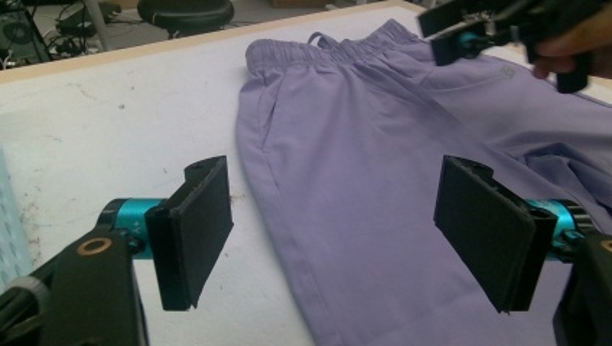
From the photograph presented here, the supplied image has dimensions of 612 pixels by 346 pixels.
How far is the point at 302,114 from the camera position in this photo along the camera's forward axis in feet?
0.980

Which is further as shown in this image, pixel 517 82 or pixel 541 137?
pixel 517 82

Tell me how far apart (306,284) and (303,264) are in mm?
13

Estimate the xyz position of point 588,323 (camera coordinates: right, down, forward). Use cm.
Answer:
(5.8, 3.1, 6.5)

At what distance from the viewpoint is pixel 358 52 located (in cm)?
40.2

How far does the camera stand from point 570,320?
0.222ft

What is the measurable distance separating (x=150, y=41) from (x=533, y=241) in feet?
6.816

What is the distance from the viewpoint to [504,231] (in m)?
0.076

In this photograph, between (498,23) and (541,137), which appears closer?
(498,23)

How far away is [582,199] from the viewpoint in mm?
237

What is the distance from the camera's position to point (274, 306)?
16.8 centimetres

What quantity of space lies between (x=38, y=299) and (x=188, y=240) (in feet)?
0.094

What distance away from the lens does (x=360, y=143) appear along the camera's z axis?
0.903 feet

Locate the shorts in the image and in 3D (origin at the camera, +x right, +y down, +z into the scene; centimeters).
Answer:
(404, 179), at (7.8, 0.5, 24.7)

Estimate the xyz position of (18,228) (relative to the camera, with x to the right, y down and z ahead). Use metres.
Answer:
(-0.169, 0.033, 0.182)

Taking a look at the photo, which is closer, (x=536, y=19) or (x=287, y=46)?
(x=536, y=19)

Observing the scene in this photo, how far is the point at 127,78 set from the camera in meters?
0.318

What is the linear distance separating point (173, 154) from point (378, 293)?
0.589ft
